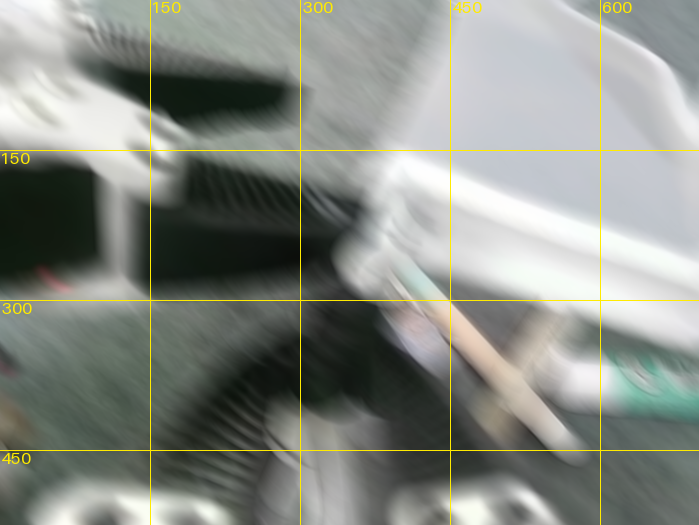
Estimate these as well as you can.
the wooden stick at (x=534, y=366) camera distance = 19.1cm
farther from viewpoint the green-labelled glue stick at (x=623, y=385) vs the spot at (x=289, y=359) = the green-labelled glue stick at (x=623, y=385)
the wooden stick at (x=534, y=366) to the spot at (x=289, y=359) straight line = 11.2cm
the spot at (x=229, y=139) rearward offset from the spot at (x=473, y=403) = 5.7cm
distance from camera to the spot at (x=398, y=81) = 27.3cm
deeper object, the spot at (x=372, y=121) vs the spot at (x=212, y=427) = the spot at (x=372, y=121)
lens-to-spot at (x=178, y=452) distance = 8.5cm
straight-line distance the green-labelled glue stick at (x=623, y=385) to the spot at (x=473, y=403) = 5.7cm
